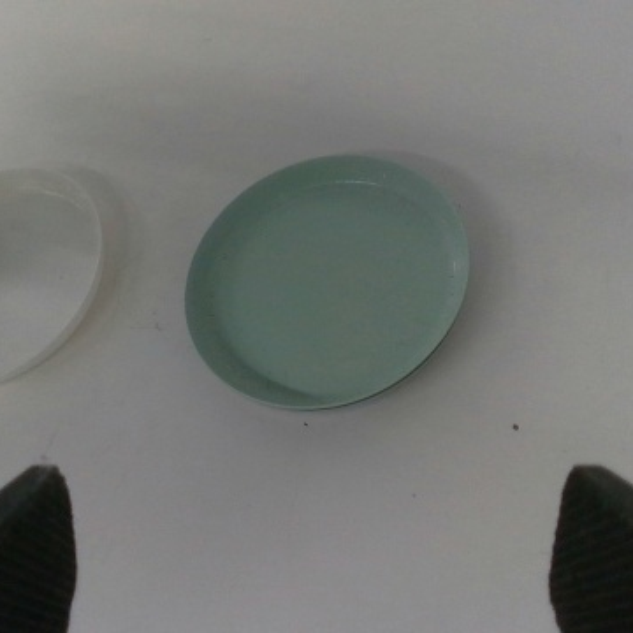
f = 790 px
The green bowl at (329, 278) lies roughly 41.2 centimeters from the fingertips.
